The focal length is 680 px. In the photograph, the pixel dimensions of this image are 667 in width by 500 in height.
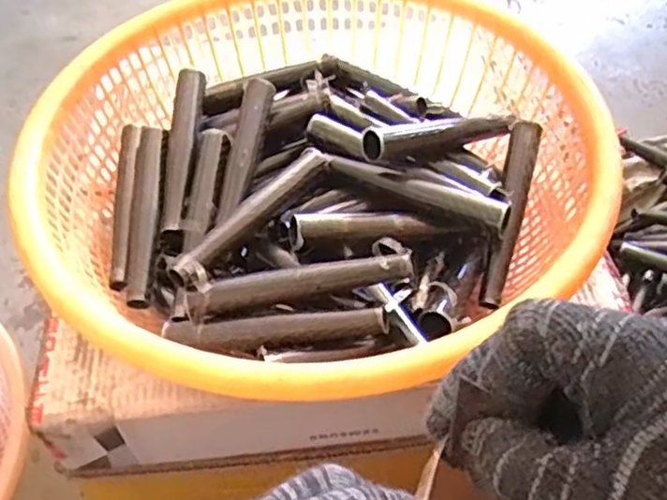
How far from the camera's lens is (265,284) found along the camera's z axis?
0.44 metres

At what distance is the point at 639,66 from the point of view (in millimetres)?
1148

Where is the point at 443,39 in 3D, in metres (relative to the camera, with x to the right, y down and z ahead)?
(0.096, -0.183, 0.594)

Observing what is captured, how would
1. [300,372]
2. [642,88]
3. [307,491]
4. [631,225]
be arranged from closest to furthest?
[307,491], [300,372], [631,225], [642,88]

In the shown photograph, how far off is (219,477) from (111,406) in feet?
0.38

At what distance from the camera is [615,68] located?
1.16m

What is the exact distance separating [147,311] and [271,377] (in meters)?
0.16

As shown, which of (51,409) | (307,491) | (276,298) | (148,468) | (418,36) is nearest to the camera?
(307,491)

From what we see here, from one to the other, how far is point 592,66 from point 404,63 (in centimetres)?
68.1

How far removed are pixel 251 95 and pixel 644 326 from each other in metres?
0.39

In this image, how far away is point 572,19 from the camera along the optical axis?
4.061 feet

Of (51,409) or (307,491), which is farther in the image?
(51,409)

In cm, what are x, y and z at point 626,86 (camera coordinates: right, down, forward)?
(48.8, -27.3, 113.8)

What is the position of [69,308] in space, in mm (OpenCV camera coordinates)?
(-150, 33, 388)

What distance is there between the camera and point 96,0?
4.306 feet

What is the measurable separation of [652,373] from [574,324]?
27 millimetres

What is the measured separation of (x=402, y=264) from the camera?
0.43 metres

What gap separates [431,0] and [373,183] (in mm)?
191

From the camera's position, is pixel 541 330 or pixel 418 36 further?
pixel 418 36

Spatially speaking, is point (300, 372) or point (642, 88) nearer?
point (300, 372)

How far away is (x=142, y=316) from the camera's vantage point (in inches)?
18.65

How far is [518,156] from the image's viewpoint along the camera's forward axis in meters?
0.52

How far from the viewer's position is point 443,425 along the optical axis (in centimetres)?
24.9
